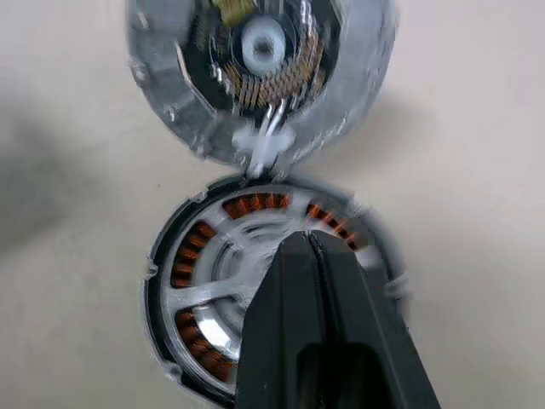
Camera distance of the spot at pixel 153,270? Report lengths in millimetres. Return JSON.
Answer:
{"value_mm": 112}
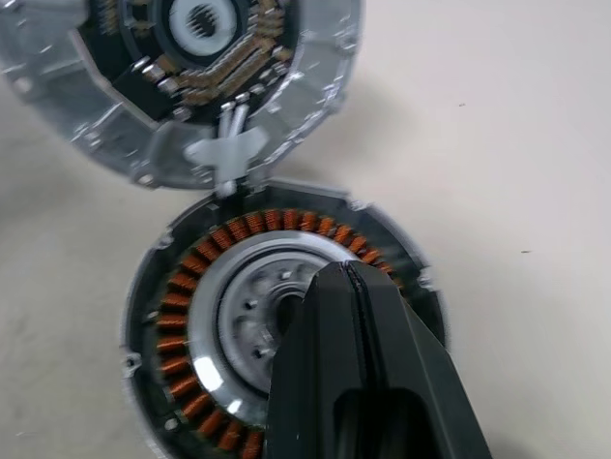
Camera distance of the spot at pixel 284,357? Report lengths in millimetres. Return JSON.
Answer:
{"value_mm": 67}
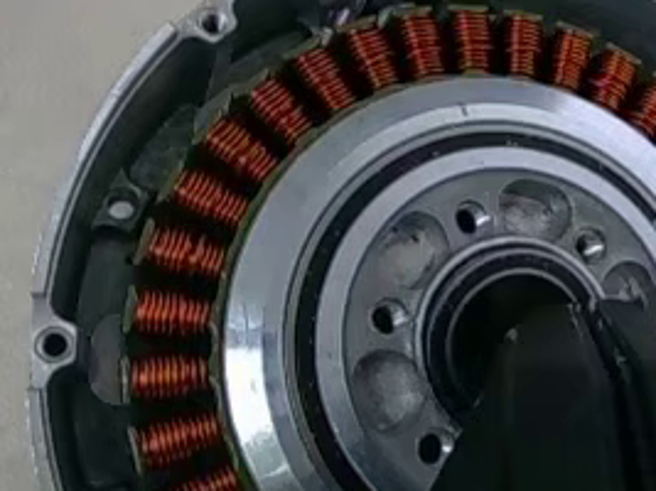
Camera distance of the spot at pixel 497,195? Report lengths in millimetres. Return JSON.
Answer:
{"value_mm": 101}
